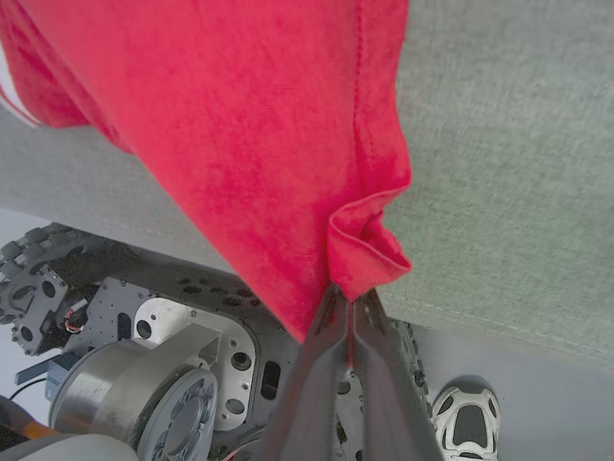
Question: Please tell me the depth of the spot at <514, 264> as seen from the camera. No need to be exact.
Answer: 11cm from the camera.

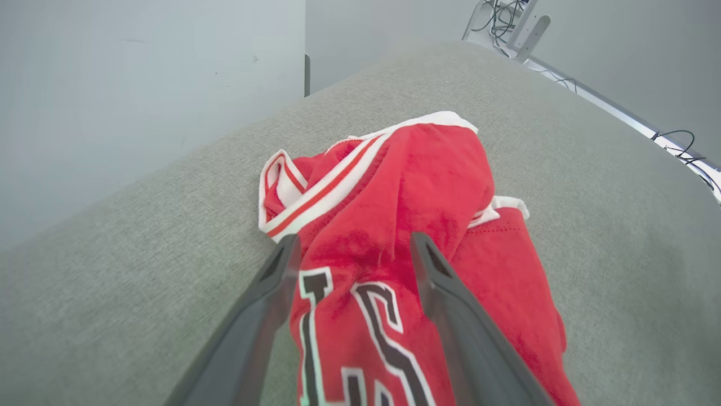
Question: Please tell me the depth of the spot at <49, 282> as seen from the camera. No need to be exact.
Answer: 15cm from the camera.

